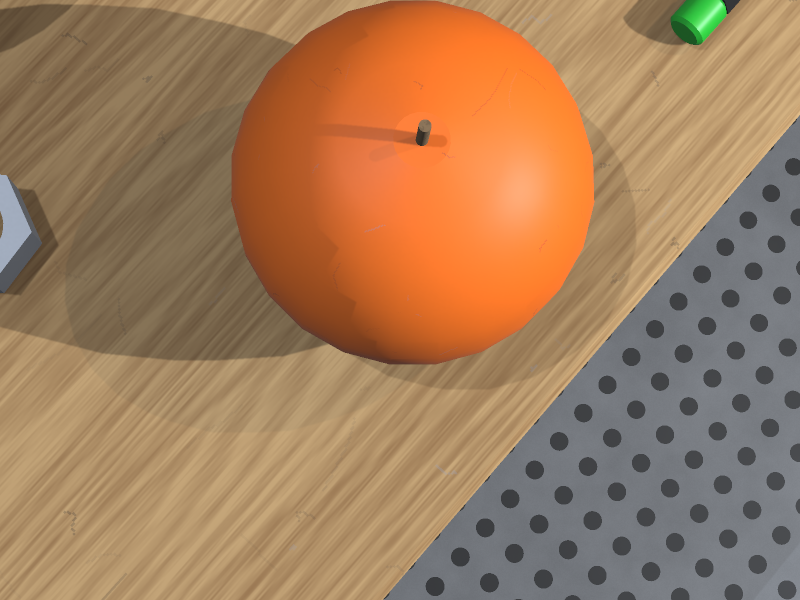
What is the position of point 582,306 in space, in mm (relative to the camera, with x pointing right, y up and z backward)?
(44, -2, -377)

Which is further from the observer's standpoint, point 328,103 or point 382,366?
point 382,366

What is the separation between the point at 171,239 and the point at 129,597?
0.279 ft

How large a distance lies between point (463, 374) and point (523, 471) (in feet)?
2.38

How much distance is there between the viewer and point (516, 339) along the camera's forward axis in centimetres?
37.5

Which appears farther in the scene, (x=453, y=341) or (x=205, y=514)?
(x=205, y=514)

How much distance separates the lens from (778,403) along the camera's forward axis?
110.4cm

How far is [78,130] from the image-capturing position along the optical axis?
37.9cm

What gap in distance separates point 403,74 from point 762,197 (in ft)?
2.82

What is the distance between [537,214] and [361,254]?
3.7 cm

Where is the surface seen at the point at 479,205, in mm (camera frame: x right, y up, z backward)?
(16, 19, -307)

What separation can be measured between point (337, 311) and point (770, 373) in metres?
0.84

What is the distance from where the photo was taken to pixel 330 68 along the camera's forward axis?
12.39 inches

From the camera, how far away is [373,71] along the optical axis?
0.31 m

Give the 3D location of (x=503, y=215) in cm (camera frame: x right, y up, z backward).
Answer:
(2.1, 1.7, -31.0)

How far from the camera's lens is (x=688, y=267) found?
3.666ft

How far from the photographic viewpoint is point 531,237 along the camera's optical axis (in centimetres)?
31.4

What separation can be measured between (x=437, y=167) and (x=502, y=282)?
0.03 metres

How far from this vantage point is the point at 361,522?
36.6cm

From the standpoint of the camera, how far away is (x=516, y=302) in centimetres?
32.2

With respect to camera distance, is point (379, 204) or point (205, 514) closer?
point (379, 204)
